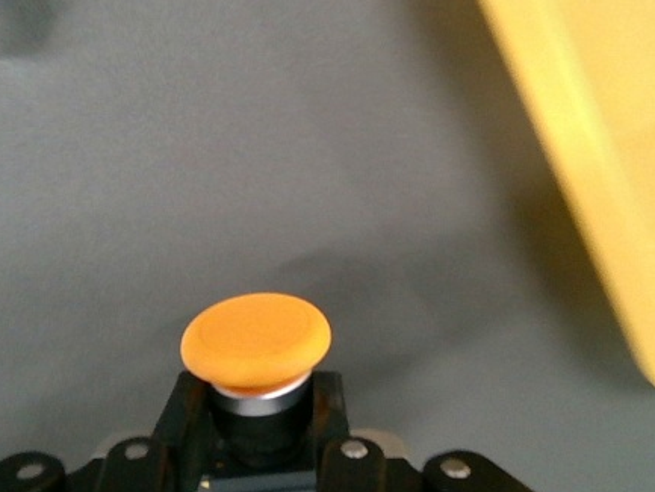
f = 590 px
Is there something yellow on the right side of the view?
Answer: Yes, a yellow object with a straight edge comes in from the right.
distance point (162, 406) and point (347, 356)
(Unit: millimeters) Roughly is fine. Reply in plain English.
Answer: Point (162, 406) and point (347, 356) sit about 72 mm from each other.
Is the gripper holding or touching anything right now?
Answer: Nothing that I can see
What depth does the camera see the cap at pixel (254, 344) at (millimeters)? Roughly is fine. Reply in plain English.
Answer: The distance between the lens and the cap at pixel (254, 344) is 144 mm.
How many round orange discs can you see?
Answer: There is one round orange disc.
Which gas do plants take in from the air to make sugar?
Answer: Carbon dioxide
